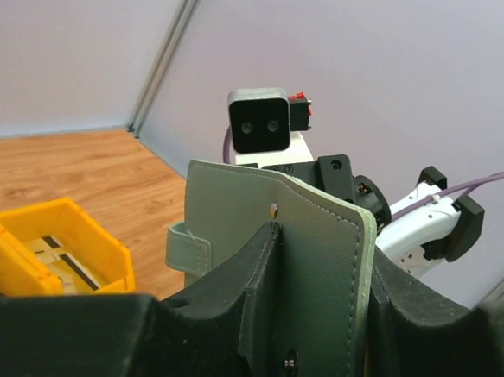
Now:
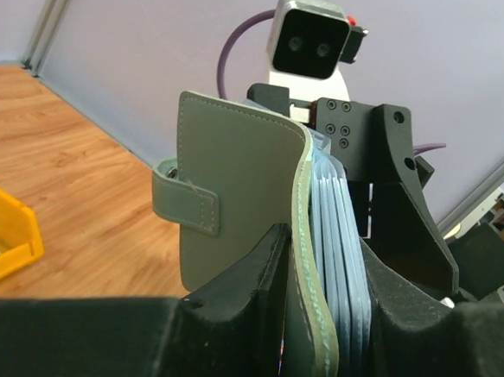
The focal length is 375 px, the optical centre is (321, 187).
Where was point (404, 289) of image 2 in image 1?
on the gripper
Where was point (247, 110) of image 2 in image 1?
moved
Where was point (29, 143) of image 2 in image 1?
[129, 193]
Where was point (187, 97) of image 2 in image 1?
moved
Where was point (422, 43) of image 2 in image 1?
[484, 84]
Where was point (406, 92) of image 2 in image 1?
[471, 133]
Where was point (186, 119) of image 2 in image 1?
moved
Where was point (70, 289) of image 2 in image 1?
hidden
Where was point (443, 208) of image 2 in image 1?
out of view
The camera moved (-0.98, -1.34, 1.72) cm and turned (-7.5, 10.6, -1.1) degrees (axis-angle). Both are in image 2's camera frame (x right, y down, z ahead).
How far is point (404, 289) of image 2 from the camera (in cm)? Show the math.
In image 1: it moves with the camera, so can't triangulate
Estimated depth ~ 8.6 cm
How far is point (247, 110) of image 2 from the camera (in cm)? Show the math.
In image 1: it moved, so can't triangulate
Estimated depth ~ 14.0 cm
